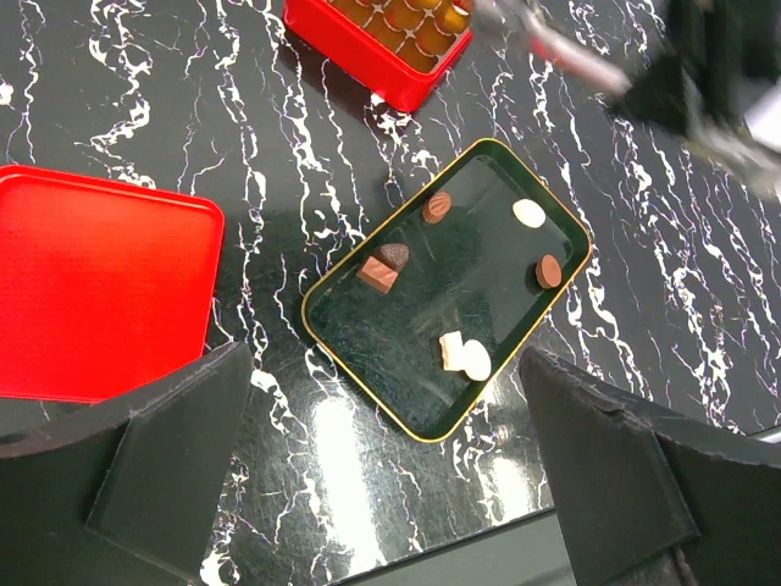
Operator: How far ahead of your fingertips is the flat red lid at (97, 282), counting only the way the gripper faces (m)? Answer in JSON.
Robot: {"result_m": 0.179}
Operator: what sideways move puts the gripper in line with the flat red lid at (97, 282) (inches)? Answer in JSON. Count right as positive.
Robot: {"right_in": -9.6}
